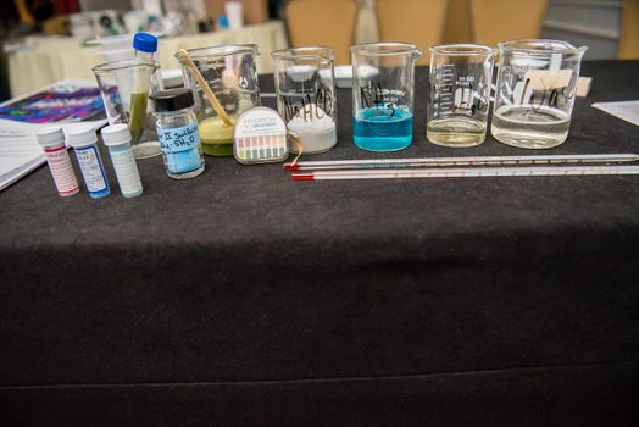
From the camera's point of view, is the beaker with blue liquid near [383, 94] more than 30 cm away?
yes

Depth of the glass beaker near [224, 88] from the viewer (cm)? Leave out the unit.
56.6

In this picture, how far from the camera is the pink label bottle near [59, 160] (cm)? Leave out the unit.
49.4

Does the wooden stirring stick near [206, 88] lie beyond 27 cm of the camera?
yes

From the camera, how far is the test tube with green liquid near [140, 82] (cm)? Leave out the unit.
54.6

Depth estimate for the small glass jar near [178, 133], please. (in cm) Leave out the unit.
49.2

